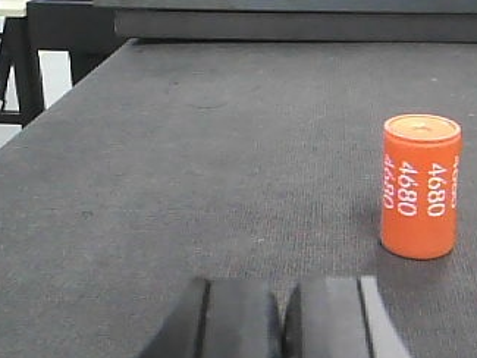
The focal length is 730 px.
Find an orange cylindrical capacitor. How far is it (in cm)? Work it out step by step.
Position in the image: (421, 143)
Edges: (419, 259), (423, 115)
Span in the image = sqrt((423 - 419)^2 + (259 - 115)^2) = 144 px
True span: about 8.6 cm
Depth = focal length * true span / span in the image = 730 * 8.6 / 144 = 43.6 cm
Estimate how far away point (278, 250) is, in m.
0.449
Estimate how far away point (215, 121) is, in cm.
67.6
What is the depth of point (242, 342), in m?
0.091
